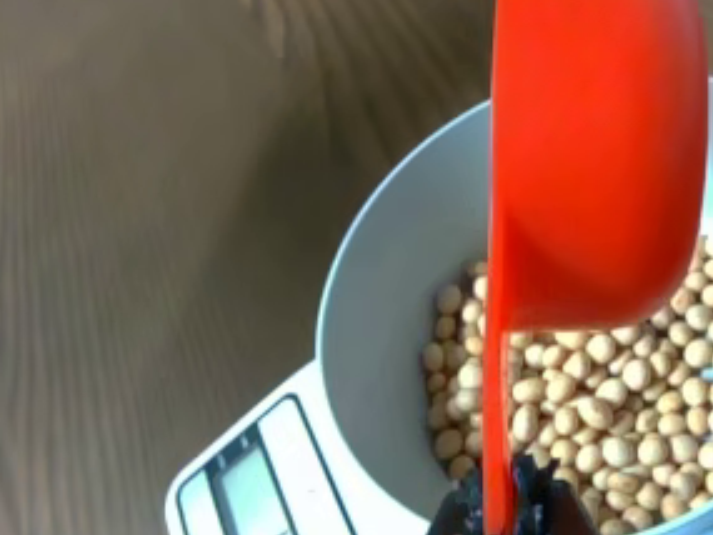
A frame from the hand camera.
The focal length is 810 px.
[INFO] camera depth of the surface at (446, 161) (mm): 214
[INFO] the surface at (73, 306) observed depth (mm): 398
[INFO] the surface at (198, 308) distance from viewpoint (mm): 354
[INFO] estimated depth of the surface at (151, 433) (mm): 329
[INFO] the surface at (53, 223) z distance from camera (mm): 444
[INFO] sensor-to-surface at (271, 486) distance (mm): 263
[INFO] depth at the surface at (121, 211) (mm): 422
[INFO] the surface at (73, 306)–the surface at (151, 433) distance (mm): 97
